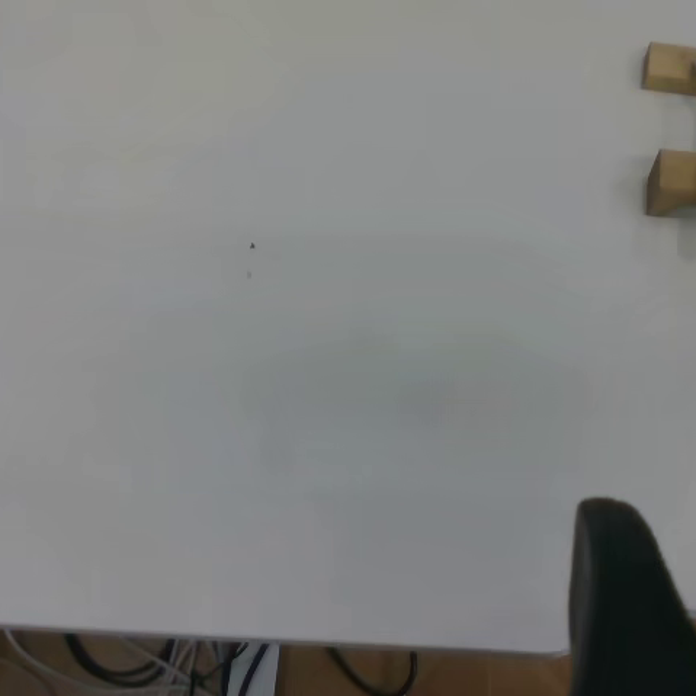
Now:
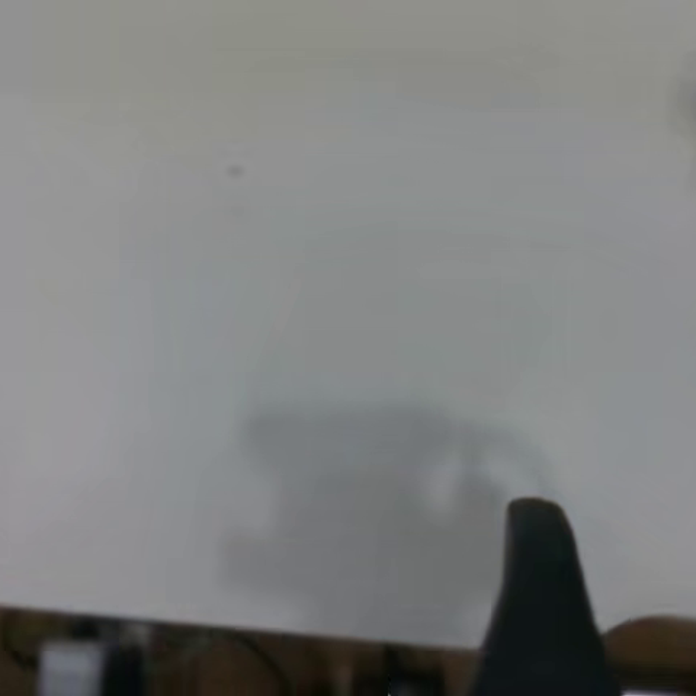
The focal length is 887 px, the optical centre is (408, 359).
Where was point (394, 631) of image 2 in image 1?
[402, 637]
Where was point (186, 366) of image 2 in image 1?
[206, 403]
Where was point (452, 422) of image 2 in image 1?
[449, 442]
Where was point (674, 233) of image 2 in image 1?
[629, 286]
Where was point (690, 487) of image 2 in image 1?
[670, 492]
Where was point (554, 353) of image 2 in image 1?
[536, 383]
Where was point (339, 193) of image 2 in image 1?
[343, 263]
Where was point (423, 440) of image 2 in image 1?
[423, 459]
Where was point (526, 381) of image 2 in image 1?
[513, 406]
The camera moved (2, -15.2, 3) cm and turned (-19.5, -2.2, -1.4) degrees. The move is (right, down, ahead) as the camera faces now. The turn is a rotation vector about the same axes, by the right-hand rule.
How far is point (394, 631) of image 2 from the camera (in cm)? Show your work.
Same point in image 1: (402, 637)
Lens distortion: small
Without the rotation = (402, 637) rotated by (19.5, 2.2, 1.4) degrees = (433, 327)
Parallax in y = 327 − 631 = -304 px
Pixels from centre = 327 − 359 = -32 px
Depth = (focal length × move down − pixels from centre × move ahead) ÷ parallax = (887 × (-15.2) − (-32) × 3) ÷ (-304) = (-13482.4 − (-96)) ÷ (-304) = -13386.4 ÷ (-304) = 44.0 cm
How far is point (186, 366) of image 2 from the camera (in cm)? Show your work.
Same point in image 1: (206, 403)
Lens distortion: small
Without the rotation = (206, 403) rotated by (19.5, 2.2, 1.4) degrees = (237, 90)
Parallax in y = 90 − 366 = -276 px
Pixels from centre = 90 − 359 = -269 px
Depth = (focal length × move down − pixels from centre × move ahead) ÷ parallax = (887 × (-15.2) − (-269) × 3) ÷ (-276) = (-13482.4 − (-807)) ÷ (-276) = -12675.4 ÷ (-276) = 45.9 cm
